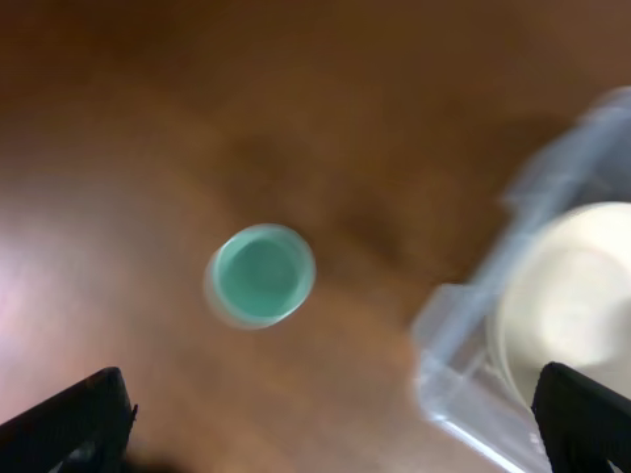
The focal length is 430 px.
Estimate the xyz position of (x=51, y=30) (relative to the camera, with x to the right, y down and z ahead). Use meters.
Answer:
(-0.258, -0.202, 0.429)

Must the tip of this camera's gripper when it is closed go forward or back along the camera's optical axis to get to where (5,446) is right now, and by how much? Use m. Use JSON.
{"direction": "back", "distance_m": 0.031}

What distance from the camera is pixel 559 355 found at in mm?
394

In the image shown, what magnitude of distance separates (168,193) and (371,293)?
22.3 cm

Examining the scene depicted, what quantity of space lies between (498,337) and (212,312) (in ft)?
0.900

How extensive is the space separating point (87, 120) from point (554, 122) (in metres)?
0.465

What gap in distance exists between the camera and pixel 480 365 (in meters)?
0.405

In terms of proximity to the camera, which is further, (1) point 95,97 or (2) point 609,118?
(1) point 95,97

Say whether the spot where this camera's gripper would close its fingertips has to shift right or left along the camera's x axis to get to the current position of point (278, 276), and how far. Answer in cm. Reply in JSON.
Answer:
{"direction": "left", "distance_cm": 3.8}

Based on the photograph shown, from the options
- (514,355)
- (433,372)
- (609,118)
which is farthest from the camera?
(433,372)

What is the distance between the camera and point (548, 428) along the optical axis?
3.47 inches

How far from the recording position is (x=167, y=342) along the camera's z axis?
1.409ft

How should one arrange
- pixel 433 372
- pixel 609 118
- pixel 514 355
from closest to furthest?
pixel 609 118 → pixel 514 355 → pixel 433 372

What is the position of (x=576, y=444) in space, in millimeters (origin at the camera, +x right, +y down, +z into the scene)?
(51, 41, 79)

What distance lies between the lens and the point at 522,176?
41.8 cm

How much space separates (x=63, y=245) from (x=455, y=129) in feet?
1.326

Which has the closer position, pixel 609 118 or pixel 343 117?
pixel 609 118

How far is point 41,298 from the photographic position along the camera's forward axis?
1.418 ft

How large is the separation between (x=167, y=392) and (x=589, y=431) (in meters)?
0.424

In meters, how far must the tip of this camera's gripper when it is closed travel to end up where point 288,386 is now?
0.354

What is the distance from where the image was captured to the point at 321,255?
0.425 meters

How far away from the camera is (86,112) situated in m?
0.429

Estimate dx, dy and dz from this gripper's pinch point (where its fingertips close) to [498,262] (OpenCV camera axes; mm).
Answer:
(145, -13, 245)

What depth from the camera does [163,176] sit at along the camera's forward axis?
427 millimetres

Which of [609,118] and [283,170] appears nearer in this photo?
[609,118]

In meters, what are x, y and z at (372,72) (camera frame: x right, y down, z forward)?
(0.057, -0.163, 0.422)

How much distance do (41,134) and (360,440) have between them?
439mm
